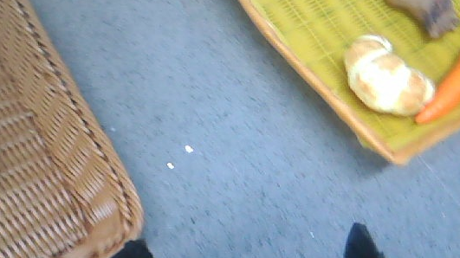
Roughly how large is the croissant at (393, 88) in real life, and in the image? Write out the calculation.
Real size ≈ 9.2 cm
Edges: (350, 47), (418, 111)
Size in pixels = √((418 − 350)² + (111 − 47)²) = 93 px
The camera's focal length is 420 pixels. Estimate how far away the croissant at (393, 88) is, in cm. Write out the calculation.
Depth = focal length × real size / size in pixels = 420 × 9.2 / 93 = 41.5 cm
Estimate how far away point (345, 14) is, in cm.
50.0
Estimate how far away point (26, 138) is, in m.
0.367
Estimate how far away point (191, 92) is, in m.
0.431
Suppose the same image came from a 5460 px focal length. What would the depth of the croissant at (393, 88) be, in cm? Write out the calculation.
Depth = focal length × real size / size in pixels = 5460 × 9.2 / 93 = 540.1 cm
